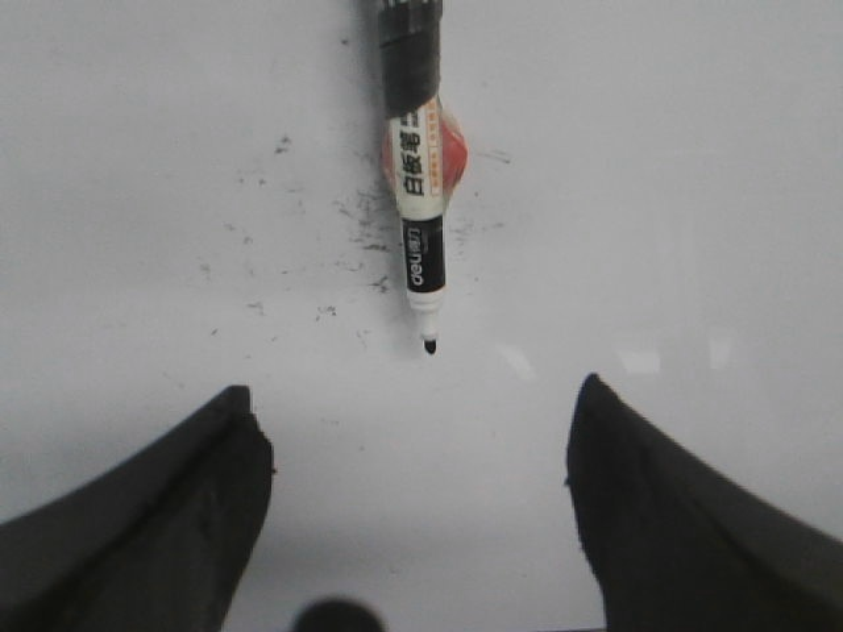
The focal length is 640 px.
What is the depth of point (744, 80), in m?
0.23
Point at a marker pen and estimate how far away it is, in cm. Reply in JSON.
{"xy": [426, 154], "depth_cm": 20.8}
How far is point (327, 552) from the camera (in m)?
0.33
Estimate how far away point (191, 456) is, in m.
0.09
